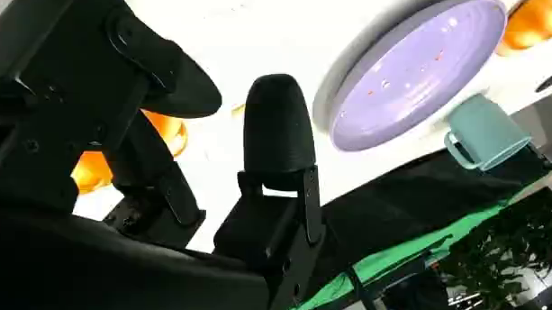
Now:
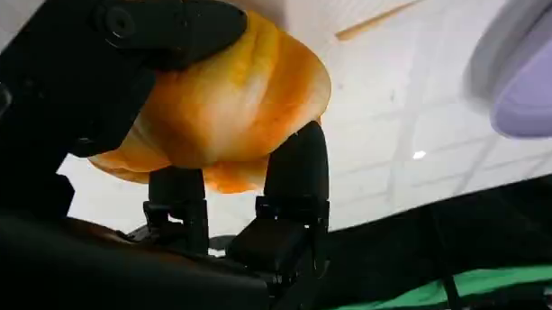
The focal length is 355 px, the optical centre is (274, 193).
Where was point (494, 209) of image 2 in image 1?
[370, 205]
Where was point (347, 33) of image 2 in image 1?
[238, 108]
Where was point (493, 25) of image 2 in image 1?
[320, 92]
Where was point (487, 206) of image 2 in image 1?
[365, 204]
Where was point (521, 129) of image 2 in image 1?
[356, 146]
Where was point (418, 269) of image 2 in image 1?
[325, 267]
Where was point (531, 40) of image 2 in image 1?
[340, 99]
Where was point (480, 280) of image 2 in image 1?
[373, 264]
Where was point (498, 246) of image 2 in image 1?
[379, 233]
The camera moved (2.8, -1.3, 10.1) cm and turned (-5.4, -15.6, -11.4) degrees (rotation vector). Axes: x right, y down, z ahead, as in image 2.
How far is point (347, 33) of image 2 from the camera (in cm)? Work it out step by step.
Same point in image 1: (238, 108)
Lens distortion: small
Corrected for the turn = (238, 108) rotated by (5.4, 15.6, 11.4) degrees = (357, 74)
Disparity in y = 74 - 33 = 41 px
Pixels from centre = 74 - 193 = -119 px
Depth = (focal length × move down - pixels from centre × move ahead) / disparity = (355 × (-1.3) - (-119) × 10.1) / 41 = (-461.5 - (-1201.9)) / 41 = 740.4 / 41 = 18.1 cm
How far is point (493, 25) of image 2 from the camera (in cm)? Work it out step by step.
Same point in image 1: (320, 92)
Lens distortion: small
Corrected for the turn = (320, 92) rotated by (5.4, 15.6, 11.4) degrees = (453, 67)
Disparity in y = 67 - 25 = 42 px
Pixels from centre = 67 - 193 = -126 px
Depth = (focal length × move down - pixels from centre × move ahead) / disparity = (355 × (-1.3) - (-126) × 10.1) / 42 = (-461.5 - (-1272.6)) / 42 = 811.1 / 42 = 19.3 cm
